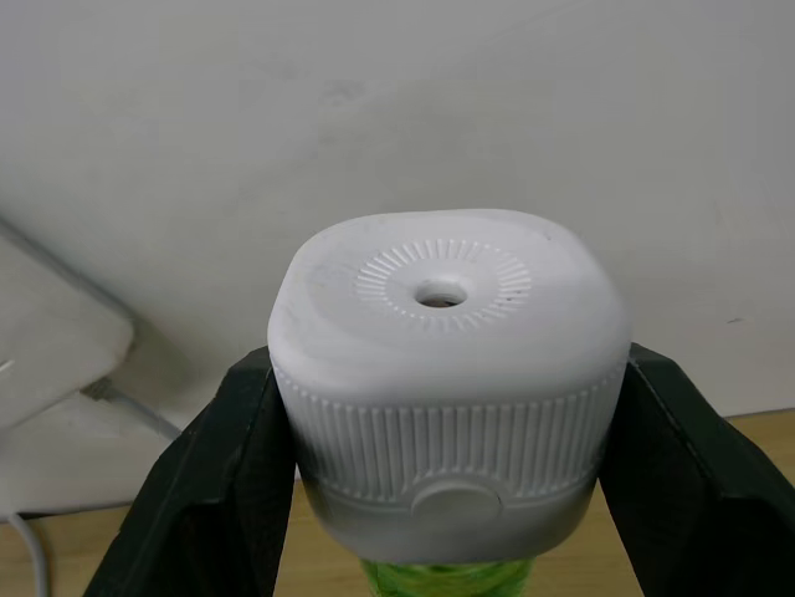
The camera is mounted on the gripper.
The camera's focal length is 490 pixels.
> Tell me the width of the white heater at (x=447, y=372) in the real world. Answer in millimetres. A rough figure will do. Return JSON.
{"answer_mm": 49}
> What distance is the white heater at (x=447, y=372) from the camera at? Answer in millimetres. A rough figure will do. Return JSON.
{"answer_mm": 62}
